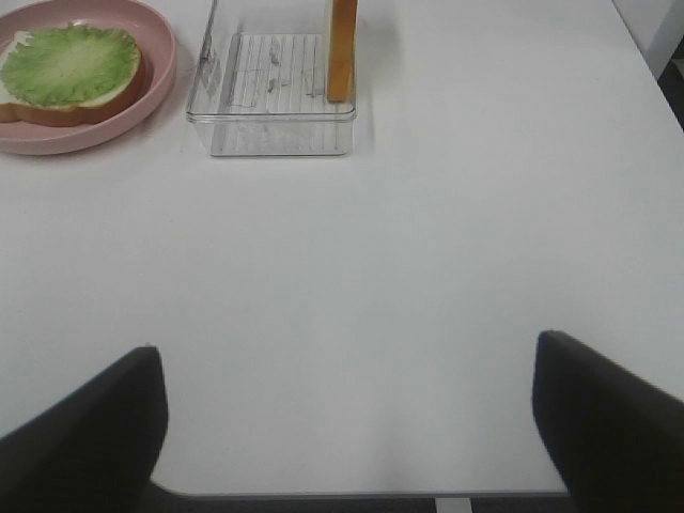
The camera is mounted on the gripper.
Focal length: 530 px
depth to the spot at <144, 61>: 51.8cm.
the spot at <591, 157> vs the spot at <468, 455> nearer camera: The spot at <468, 455>.
deeper object, the spot at <366, 441> vs the spot at <118, 15>: The spot at <118, 15>.
straight-line distance the spot at <144, 61> to the spot at <468, 455>: 44.6cm.
the spot at <108, 150> or the spot at <123, 398> farther away: The spot at <108, 150>.
the spot at <118, 15> → the spot at <366, 441> length: 48.0cm.
